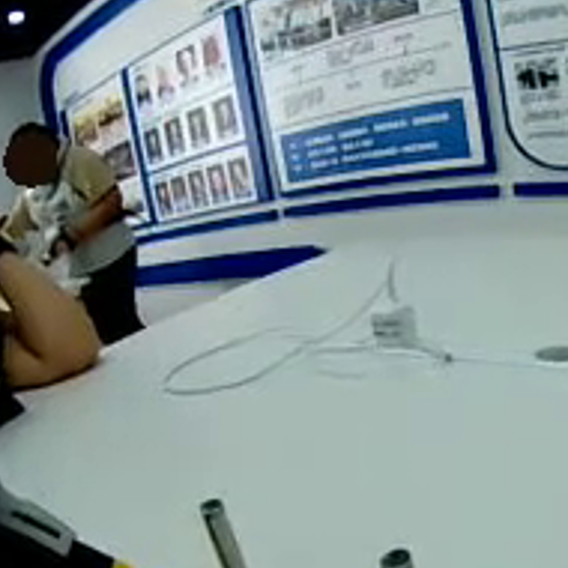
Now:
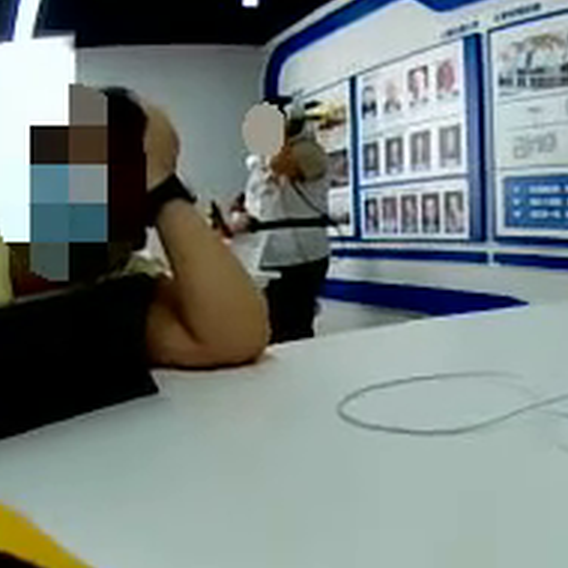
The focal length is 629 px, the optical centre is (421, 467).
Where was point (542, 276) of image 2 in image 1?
[331, 220]
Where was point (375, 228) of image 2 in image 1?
[169, 210]
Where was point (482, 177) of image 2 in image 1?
[260, 141]
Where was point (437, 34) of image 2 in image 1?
[199, 13]
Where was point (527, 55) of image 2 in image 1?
[286, 18]
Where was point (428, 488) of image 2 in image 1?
[231, 422]
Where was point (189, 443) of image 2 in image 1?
[63, 440]
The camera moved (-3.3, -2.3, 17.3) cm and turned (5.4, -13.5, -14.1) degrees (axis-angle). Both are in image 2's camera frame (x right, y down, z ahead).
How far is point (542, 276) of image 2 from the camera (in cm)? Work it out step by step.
Same point in image 1: (331, 220)
Lens distortion: too large to triangulate
Depth ≈ 270.3 cm
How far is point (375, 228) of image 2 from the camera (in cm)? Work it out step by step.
Same point in image 1: (169, 210)
Lens distortion: too large to triangulate
Depth ≈ 359.5 cm
